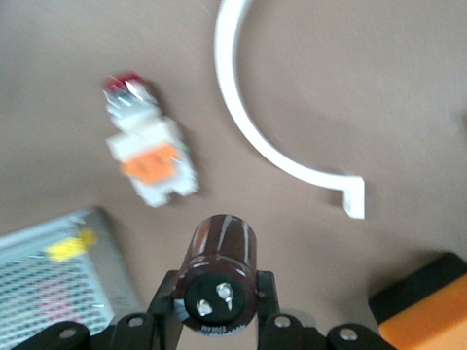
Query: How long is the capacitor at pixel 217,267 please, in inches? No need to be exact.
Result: 2 inches
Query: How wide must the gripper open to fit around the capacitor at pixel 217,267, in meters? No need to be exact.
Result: 0.03 meters
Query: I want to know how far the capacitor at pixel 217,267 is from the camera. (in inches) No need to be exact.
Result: 5 inches
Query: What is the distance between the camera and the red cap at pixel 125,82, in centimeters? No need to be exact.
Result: 23 centimeters
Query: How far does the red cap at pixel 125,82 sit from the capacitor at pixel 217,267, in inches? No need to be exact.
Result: 6 inches
